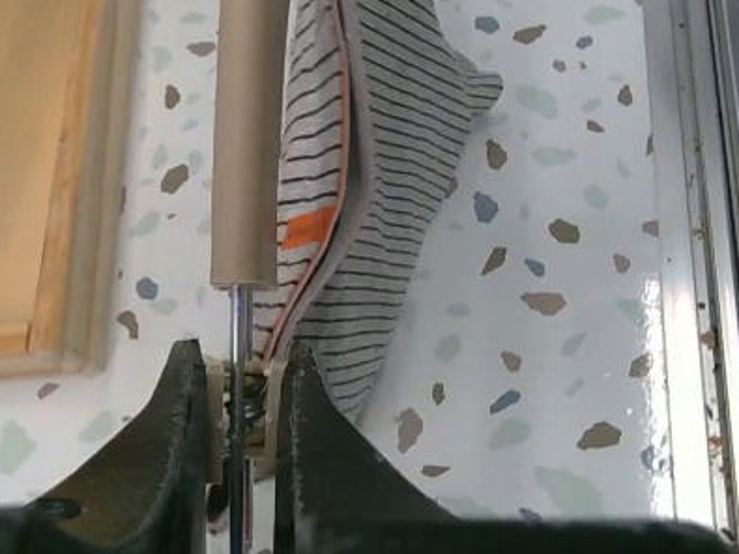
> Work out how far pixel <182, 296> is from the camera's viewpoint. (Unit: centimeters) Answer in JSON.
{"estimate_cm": 40.4}
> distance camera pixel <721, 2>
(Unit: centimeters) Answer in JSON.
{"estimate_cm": 41.3}
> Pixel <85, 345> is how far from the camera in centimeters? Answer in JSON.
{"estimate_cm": 38.0}
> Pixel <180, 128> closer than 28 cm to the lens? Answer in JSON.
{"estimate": false}
